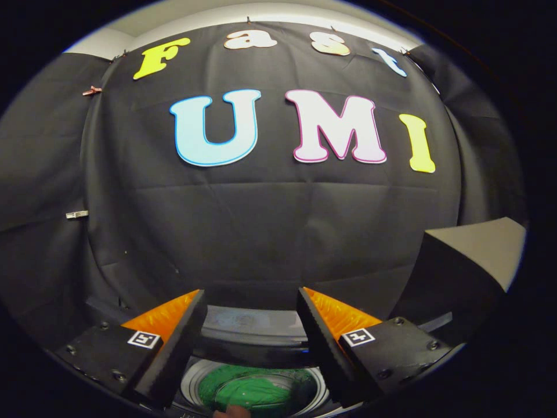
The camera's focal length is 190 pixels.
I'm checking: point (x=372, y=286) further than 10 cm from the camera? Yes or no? Yes.
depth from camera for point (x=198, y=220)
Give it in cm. 19.8
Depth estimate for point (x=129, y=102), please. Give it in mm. 167
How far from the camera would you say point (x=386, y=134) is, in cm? 19.9
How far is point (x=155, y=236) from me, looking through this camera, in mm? 195
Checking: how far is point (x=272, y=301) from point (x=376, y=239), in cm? 15.8
